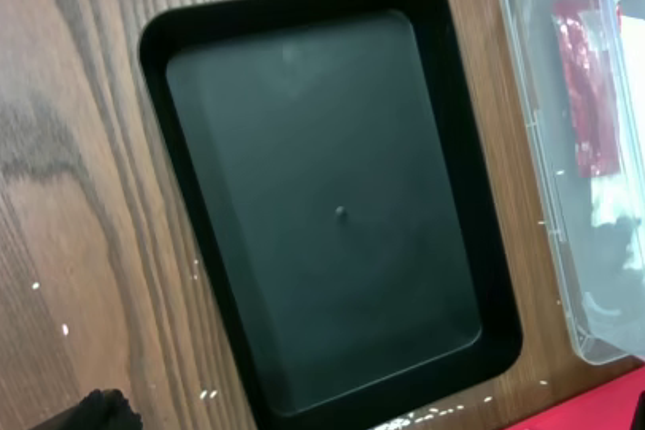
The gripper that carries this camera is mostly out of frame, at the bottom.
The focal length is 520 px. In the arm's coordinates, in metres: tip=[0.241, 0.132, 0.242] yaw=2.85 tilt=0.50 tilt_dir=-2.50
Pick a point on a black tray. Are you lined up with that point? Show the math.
Black tray: pixel (305, 78)
Where the gripper would land: (261, 263)
Offset right in the picture: about 0.028 m
Offset up in the picture: about 0.123 m
Picture right, in the arm's axes = (cos(yaw), sin(yaw)) = (cos(2.85), sin(2.85)) = (-0.958, 0.287)
Picture up, in the arm's axes = (-sin(yaw), cos(yaw)) = (-0.287, -0.958)
Move = offset right * picture right + offset up * picture up = 0.028 * (-0.958, 0.287) + 0.123 * (-0.287, -0.958) = (-0.062, -0.110) m
Target = tip + move = (0.241, 0.132) + (-0.062, -0.110) = (0.179, 0.022) m
Distance to move = sqrt((-0.062)^2 + (-0.110)^2) = 0.126 m
Lined up (within 0.02 m)? 0.126 >= 0.02, so no
